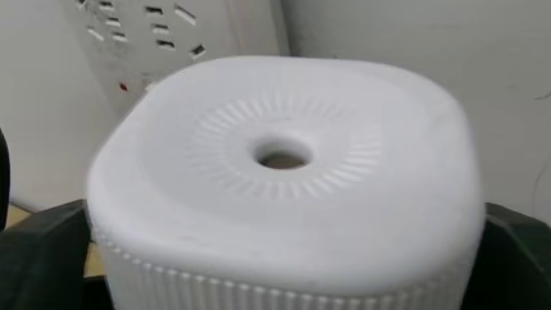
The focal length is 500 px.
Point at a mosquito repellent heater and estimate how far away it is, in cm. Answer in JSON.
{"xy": [288, 237], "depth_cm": 6.4}
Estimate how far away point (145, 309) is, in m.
0.073
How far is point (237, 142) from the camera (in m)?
0.083
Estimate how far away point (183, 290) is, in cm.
6.6
